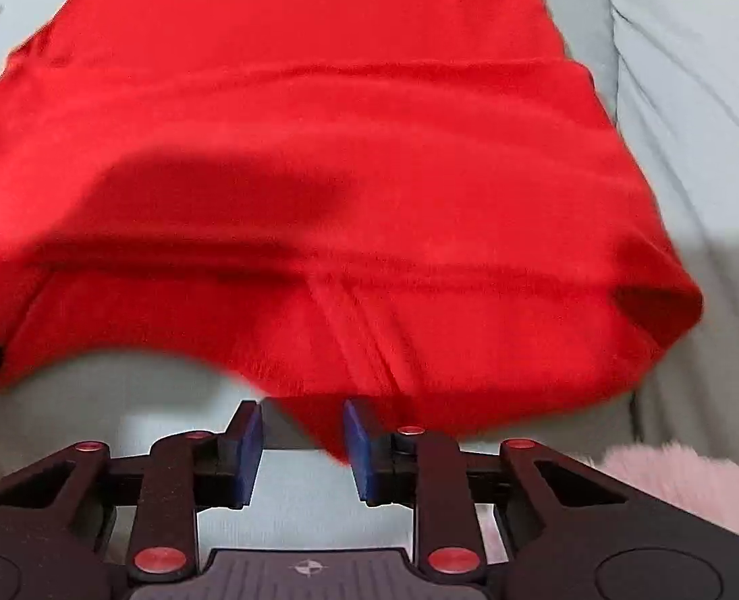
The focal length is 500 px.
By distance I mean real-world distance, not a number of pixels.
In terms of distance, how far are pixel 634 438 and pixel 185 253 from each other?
0.691 ft

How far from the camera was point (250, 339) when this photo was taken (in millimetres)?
177

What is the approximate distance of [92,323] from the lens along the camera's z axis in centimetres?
17.8

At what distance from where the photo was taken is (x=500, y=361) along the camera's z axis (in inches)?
6.95

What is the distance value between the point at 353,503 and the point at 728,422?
175 millimetres

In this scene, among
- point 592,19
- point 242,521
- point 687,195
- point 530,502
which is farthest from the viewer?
point 592,19

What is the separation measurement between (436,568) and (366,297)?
0.434 feet

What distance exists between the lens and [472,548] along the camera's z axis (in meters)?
0.060

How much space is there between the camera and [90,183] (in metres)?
0.203

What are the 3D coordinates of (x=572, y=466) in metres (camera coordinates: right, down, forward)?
(0.037, 0.030, 0.082)

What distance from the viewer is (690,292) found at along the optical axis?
0.619 feet

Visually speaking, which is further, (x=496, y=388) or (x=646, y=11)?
(x=646, y=11)

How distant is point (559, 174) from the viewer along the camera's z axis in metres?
0.209

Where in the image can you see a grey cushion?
(723, 56)

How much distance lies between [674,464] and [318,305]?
14.2 cm

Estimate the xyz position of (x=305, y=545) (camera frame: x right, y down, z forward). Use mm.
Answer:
(-21, 88, 163)

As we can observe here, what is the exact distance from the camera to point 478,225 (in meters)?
0.197
